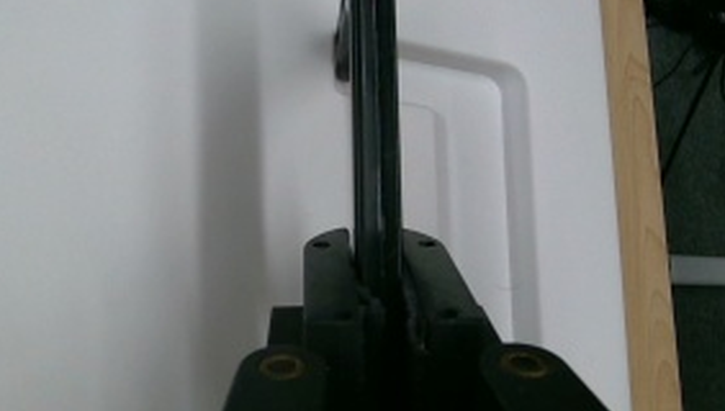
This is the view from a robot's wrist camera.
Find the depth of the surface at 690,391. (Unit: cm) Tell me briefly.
Somewhere near 131 centimeters.
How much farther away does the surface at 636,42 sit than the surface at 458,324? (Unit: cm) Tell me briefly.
Depth difference is 34 centimeters.
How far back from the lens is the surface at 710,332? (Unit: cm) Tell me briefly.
I'd say 136 centimeters.
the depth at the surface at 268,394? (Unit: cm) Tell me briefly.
6 centimeters, roughly.
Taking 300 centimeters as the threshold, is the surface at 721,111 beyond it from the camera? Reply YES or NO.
NO
